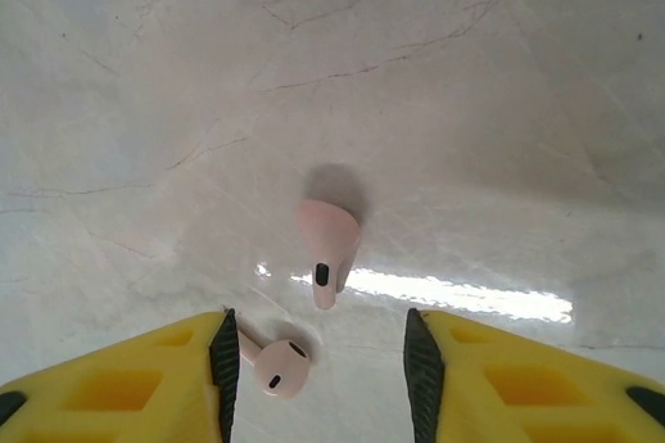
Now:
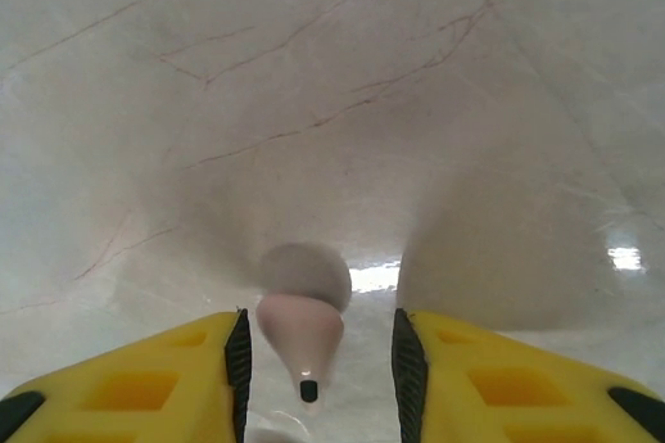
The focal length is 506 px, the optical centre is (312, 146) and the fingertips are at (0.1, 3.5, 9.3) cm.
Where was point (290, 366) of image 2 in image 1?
[313, 267]
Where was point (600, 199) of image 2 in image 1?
[571, 162]
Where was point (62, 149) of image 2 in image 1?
[180, 65]
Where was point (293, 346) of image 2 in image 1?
[319, 249]
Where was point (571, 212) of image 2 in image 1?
[548, 170]
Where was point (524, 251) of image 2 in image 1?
[507, 197]
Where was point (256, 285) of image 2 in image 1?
[299, 192]
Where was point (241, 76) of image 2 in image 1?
[317, 26]
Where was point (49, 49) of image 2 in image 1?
out of view
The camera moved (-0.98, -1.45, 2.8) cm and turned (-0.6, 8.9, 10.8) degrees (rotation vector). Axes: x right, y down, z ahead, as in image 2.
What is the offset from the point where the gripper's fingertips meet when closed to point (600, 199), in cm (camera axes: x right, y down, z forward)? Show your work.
In image 1: (571, 162)
Lens distortion: small
Corrected for the turn = (571, 162) rotated by (0.6, -8.9, -10.8) degrees = (477, 117)
Shift in x = 477 - 600 = -123 px
Pixels from centre = 477 - 312 = 165 px
Depth = (focal length · move right - pixels from centre · move ahead) / shift = (506 · (-0.98) - 165 · 2.8) / (-123) = (-495.88 - 462) / (-123) = -957.88 / (-123) = 7.8 cm
Right of the camera = (x - centre x) · depth / focal length = (600 - 312) · 7.8 / 506 = 4.4 cm
Down from the camera = (y - centre y) · depth / focal length = (199 - 146) · 7.8 / 506 = 0.8 cm
From the fingertips = (right, down, depth) - fingertips = (4.4, 0.8, 7.8) - (0.1, 3.5, 9.3) = (4.3, -2.7, -1.5) cm
Between the fingers? no
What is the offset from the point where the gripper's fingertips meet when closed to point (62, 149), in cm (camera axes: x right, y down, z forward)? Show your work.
In image 1: (180, 65)
Lens distortion: small
Corrected for the turn = (180, 65) rotated by (0.6, -8.9, -10.8) degrees = (77, 90)
Shift in y = 90 - 149 = -59 px
Pixels from centre = 90 - 146 = -56 px
Depth = (focal length · move down - pixels from centre · move ahead) / shift = (506 · (-1.45) - (-56) · 2.8) / (-59) = (-733.7 - (-156.8)) / (-59) = -576.9 / (-59) = 9.8 cm
Right of the camera = (x - centre x) · depth / focal length = (62 - 312) · 9.8 / 506 = -4.8 cm
Down from the camera = (y - centre y) · depth / focal length = (149 - 146) · 9.8 / 506 = 0.1 cm
From the fingertips = (right, down, depth) - fingertips = (-4.8, 0.1, 9.8) - (0.1, 3.5, 9.3) = (-4.9, -3.4, 0.5) cm
Between the fingers? no
